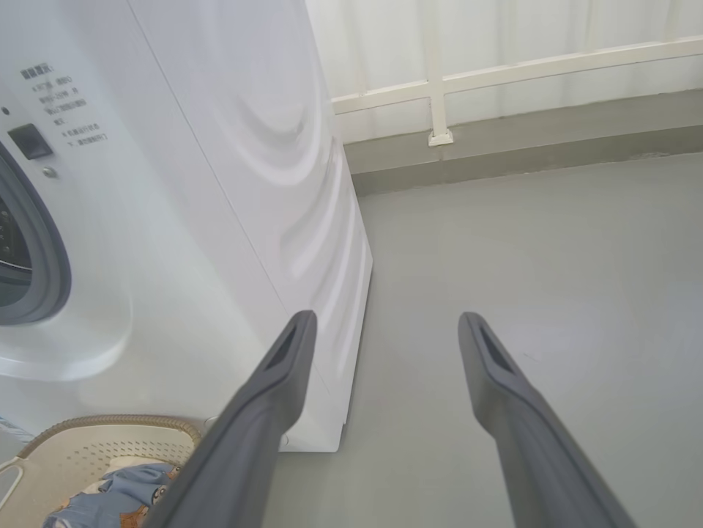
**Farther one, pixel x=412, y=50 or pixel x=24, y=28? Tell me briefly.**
Pixel x=412, y=50 is more distant.

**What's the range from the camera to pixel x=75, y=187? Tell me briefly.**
It's about 280 millimetres away.

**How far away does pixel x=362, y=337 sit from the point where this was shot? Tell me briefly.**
677 millimetres or so.

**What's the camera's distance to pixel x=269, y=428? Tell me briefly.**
I'd say 70 millimetres.

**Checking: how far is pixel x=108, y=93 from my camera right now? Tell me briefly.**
Around 217 millimetres.

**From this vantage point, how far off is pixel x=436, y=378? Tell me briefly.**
It's about 561 millimetres away.

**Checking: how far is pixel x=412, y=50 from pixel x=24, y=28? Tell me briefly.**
Estimated: 977 millimetres.

